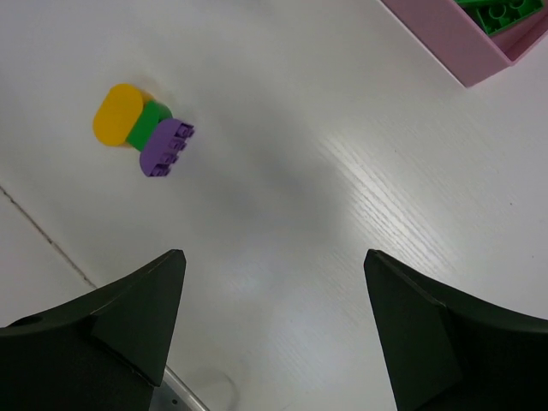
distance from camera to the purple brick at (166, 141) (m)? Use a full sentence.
The camera sees the purple brick at (166, 141) at a depth of 0.317 m.
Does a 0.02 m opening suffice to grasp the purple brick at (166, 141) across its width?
no
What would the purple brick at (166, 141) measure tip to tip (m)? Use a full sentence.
Tip to tip, the purple brick at (166, 141) measures about 0.062 m.
